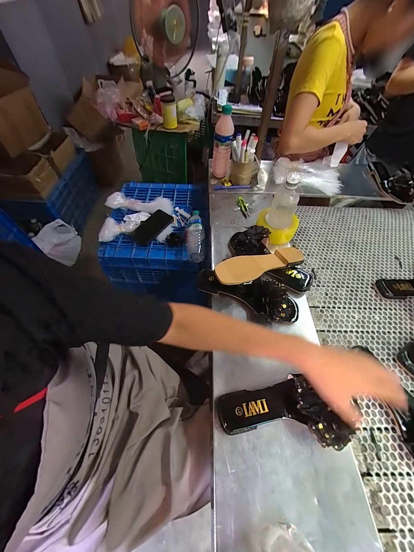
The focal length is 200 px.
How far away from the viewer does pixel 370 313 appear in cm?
54.8

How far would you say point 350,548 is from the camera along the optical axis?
0.986 ft

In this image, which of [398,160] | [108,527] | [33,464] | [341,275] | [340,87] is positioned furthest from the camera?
[398,160]

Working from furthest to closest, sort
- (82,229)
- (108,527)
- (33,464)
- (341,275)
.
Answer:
(82,229), (341,275), (108,527), (33,464)

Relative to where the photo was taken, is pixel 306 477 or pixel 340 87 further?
pixel 340 87

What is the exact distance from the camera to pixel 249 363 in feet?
1.42

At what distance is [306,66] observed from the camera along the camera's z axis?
63.1cm

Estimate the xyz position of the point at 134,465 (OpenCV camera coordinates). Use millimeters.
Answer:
(-134, 350, 377)

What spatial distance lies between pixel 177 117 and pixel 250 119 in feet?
1.43

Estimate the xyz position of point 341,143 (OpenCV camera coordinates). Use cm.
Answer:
(51.1, -50.3, 77.8)

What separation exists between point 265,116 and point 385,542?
0.96 meters

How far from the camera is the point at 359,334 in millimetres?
511

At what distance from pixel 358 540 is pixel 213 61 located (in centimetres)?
204.9

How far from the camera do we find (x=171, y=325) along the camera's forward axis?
34.1 cm

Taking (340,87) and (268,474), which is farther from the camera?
(340,87)

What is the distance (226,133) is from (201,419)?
2.761 feet

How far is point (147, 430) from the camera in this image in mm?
397

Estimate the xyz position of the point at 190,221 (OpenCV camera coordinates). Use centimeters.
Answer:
(-6.1, -20.4, 76.3)

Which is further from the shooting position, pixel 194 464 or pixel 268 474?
pixel 194 464

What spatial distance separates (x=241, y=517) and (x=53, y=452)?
1.003 feet

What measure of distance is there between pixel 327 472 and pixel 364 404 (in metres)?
0.16

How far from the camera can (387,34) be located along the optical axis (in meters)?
0.60

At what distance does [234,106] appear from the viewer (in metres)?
1.19
